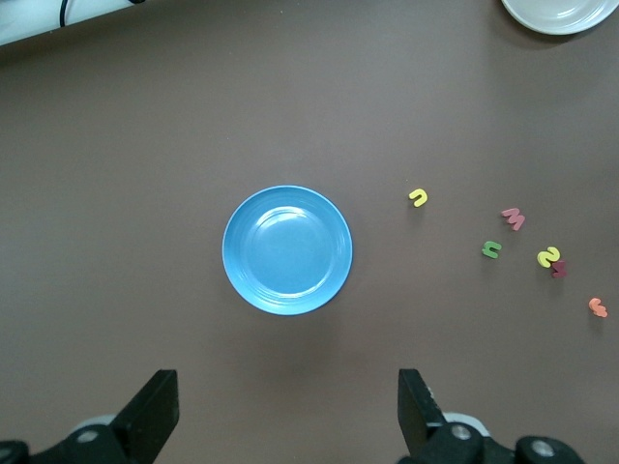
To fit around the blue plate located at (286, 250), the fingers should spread 19.6 cm.
